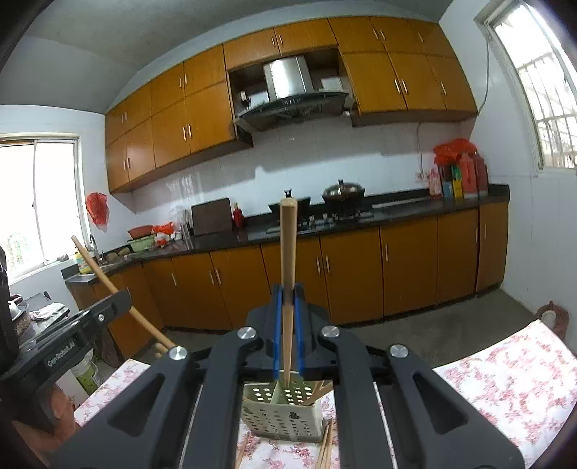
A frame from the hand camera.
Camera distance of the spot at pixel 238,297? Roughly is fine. Approximately 1.5 m.
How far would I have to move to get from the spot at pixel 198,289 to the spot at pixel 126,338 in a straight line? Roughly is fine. About 0.8 m, straight-line.
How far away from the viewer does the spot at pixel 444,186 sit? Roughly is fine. It's 1.5 m away.
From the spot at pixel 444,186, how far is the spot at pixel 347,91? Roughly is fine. The distance is about 1.1 m.
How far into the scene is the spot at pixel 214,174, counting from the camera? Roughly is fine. 2.0 m or so.
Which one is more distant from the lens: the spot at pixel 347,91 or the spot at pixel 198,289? the spot at pixel 198,289
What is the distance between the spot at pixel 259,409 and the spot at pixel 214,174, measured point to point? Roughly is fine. Approximately 2.0 m.
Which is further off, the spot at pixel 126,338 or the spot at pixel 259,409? Farther: the spot at pixel 126,338
